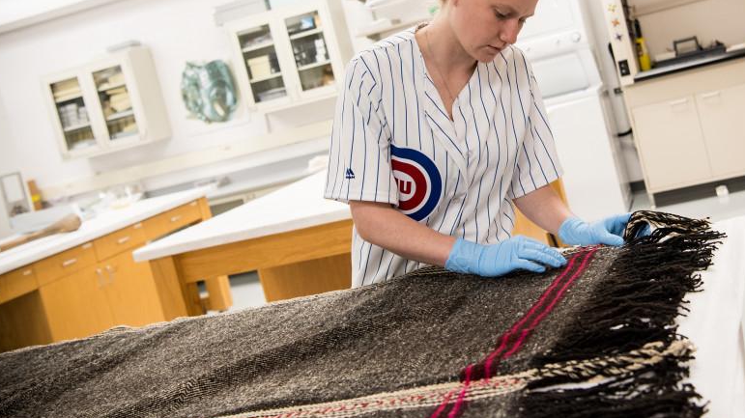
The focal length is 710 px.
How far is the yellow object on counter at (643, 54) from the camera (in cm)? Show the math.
Endpoints: (640, 36), (647, 71)
True size ≈ 26.5 cm
Size in pixels = √((647 − 640)² + (71 − 36)²) = 36 px
Depth = focal length × true size ÷ size in pixels = 710 × 26.5 ÷ 36 = 522.6 cm
